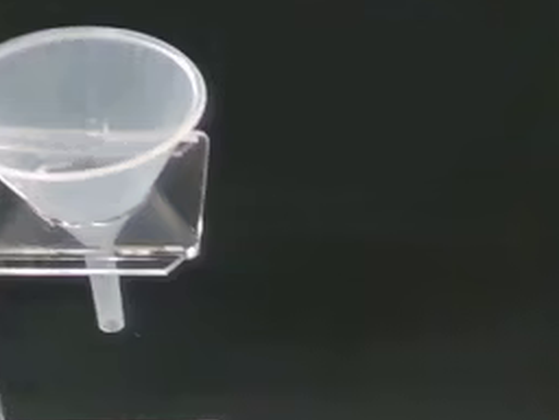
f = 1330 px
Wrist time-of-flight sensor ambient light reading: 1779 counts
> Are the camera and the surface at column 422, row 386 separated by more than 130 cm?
no
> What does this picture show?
It shows a translucent funnel resting in a clear holder against a dark background.
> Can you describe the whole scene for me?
A translucent plastic funnel sits in a clear, transparent holder on the left side of the view, with its narrow stem poking out below. The rest of the scene is a plain, very dark background.
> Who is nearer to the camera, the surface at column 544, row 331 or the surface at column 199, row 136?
surface at column 199, row 136
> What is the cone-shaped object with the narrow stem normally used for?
Pouring things into narrow openings
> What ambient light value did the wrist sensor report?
The wrist sensor reported an ambient light reading of 1779 counts.
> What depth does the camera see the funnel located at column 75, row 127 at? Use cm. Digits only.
50
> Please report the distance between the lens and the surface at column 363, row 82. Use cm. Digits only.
89
